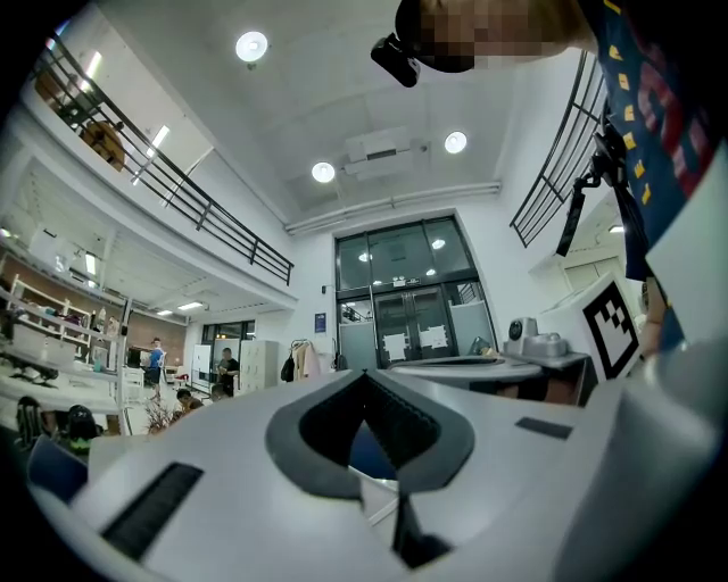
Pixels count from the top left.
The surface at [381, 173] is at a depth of 3.8 m.
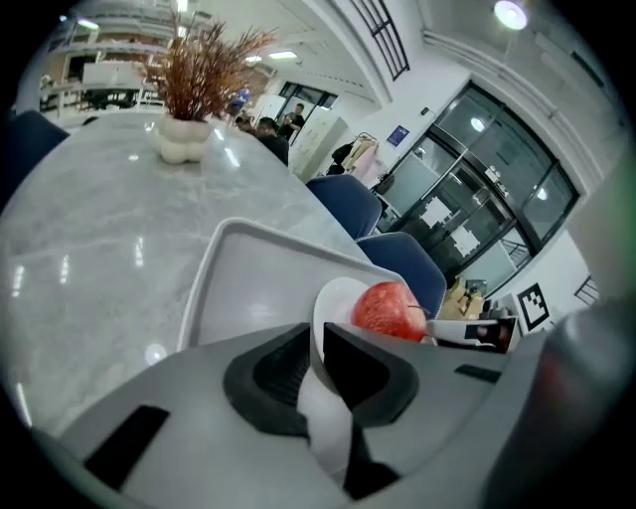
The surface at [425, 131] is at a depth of 2.3 m.
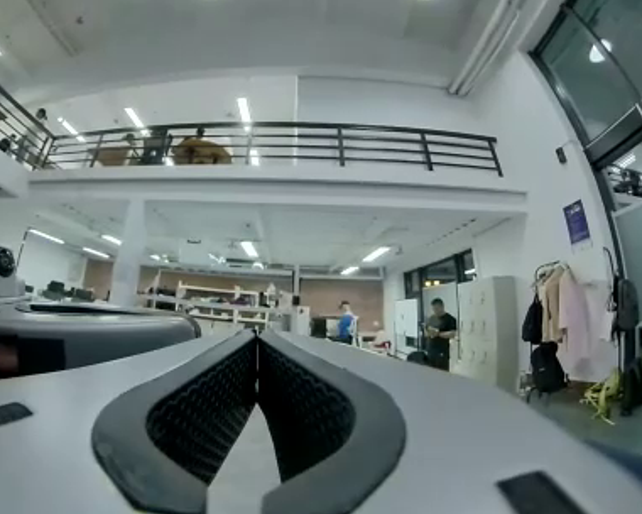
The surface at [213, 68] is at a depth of 3.3 m.
